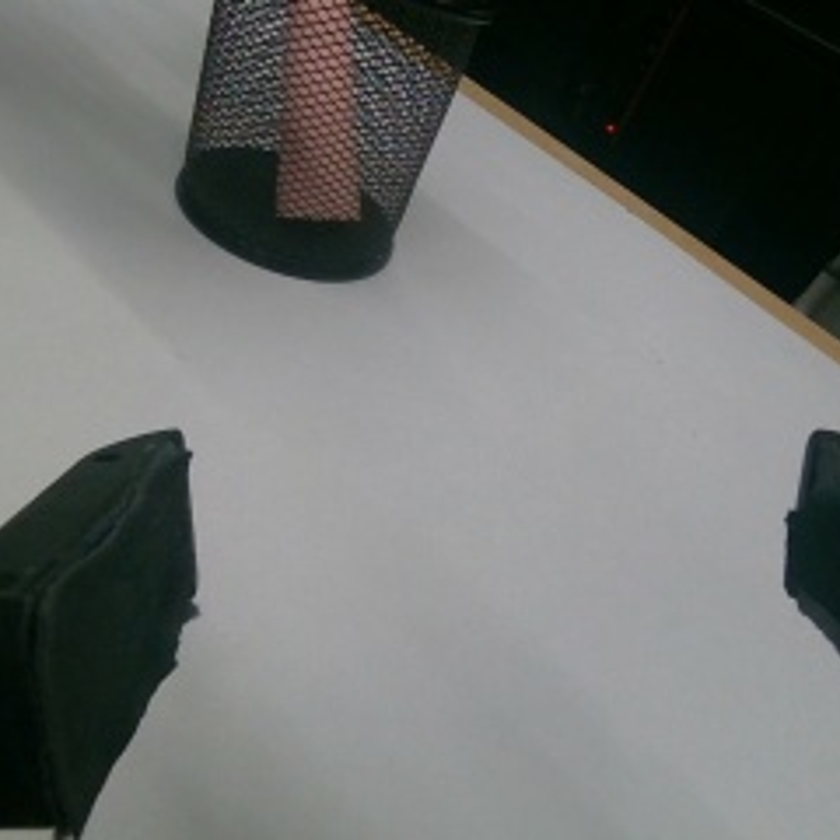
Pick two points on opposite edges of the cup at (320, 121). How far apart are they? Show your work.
Real span ≈ 7.7 cm
Endpoints: (198, 91), (429, 149)
Span in the image = √((429 - 198)² + (149 - 91)²) = 238 px
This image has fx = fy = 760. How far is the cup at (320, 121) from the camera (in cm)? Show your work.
Depth = focal length · real span / span in the image = 760 · 7.7 / 238 = 24.6 cm
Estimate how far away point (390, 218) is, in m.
0.273
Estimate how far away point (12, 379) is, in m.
0.185
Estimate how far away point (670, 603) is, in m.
0.216
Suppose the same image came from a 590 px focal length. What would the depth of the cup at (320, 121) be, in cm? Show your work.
Depth = focal length · real span / span in the image = 590 · 7.7 / 238 = 19.1 cm
